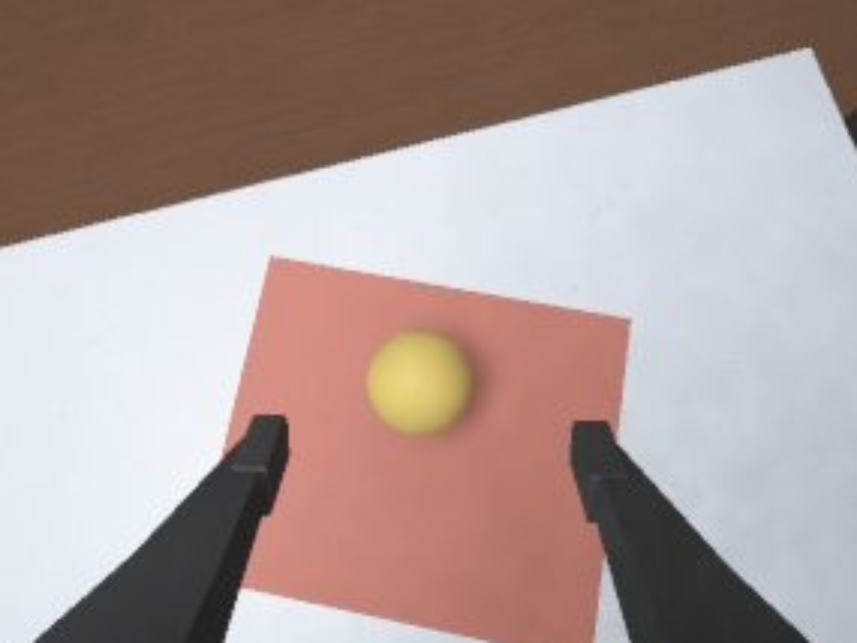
Which is closest to the gripper fingers — the ball @ (x=419, y=383) or the surface at (x=371, y=329)? The ball @ (x=419, y=383).
how far forward along the approach axis is the surface at (x=732, y=368) relative to the finger tips 0.311 m.
In this wrist-cam shot, is the surface at (x=732, y=368) on the left or the right side of the fingers? Right.
In the tool frame, what's the up-or-down component of the offset to the surface at (x=350, y=617) from the tool axis? Down by 0.279 m.
Quick one: depth of the surface at (x=350, y=617)? 0.469 m.
Which way to the surface at (x=350, y=617) from the tool tip, left or right? Left.
